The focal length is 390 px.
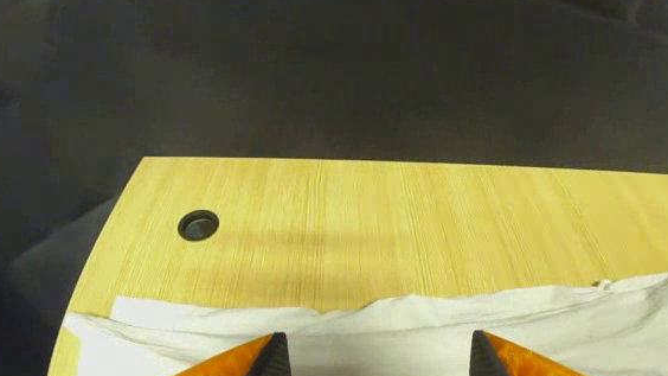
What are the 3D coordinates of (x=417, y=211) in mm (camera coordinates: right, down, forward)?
(121, 39, 538)

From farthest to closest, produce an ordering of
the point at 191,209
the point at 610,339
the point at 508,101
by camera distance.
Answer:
the point at 191,209 > the point at 508,101 > the point at 610,339

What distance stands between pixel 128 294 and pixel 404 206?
0.411 metres

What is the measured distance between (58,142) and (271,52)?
15.25 inches

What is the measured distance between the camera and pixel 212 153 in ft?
1.970

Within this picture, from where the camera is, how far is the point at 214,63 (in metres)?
0.446

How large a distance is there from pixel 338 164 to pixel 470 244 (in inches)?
10.29

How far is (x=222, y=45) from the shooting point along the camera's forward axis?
1.386 ft

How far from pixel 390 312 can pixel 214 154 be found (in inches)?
15.61

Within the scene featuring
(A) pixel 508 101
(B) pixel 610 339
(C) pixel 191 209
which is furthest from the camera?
(C) pixel 191 209

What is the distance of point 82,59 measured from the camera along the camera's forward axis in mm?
419

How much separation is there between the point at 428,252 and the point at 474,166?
0.756 feet

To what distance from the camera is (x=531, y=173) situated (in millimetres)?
610

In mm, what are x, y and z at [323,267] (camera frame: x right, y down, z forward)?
(-14, 112, 463)

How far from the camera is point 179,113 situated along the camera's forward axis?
521 mm

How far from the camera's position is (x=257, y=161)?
62.4 centimetres

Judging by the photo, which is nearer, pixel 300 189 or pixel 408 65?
pixel 408 65

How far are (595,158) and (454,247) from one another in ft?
1.122

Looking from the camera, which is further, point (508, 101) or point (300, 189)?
point (300, 189)

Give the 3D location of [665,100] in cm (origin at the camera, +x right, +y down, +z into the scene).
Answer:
(49.2, -15.6, 39.4)

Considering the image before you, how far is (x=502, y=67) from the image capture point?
41.2 cm

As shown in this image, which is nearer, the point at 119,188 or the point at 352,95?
the point at 352,95

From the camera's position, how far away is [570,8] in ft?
1.047
